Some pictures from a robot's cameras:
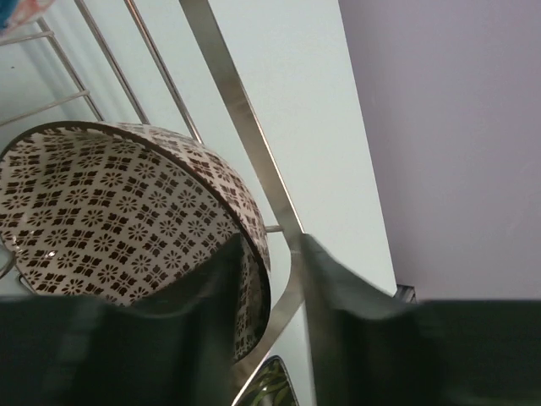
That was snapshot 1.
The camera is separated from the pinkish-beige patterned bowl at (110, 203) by 15.3 centimetres.
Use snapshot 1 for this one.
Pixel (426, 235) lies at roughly 54.8 centimetres from the camera.
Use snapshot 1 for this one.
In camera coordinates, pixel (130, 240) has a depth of 15.9 centimetres.
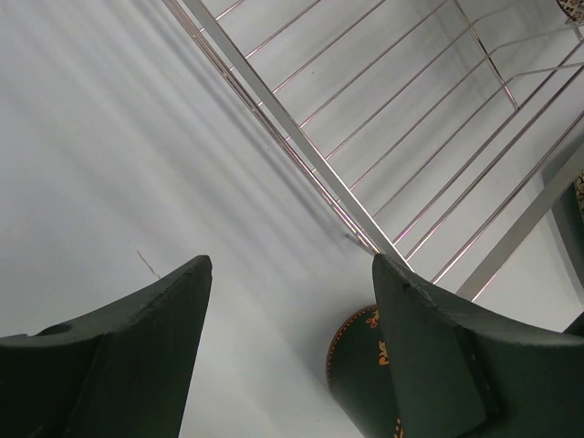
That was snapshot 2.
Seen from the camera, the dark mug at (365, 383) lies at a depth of 23.6 centimetres.
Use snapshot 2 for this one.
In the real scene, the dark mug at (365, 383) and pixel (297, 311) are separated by 7.6 centimetres, point to point.
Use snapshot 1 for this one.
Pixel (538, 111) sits 39.8 centimetres from the camera.
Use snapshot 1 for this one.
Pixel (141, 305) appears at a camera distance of 7.5 centimetres.
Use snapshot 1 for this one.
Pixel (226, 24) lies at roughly 28.5 centimetres from the camera.
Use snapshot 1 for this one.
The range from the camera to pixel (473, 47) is 40.6 centimetres.
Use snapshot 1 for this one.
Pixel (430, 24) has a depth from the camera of 42.0 centimetres.
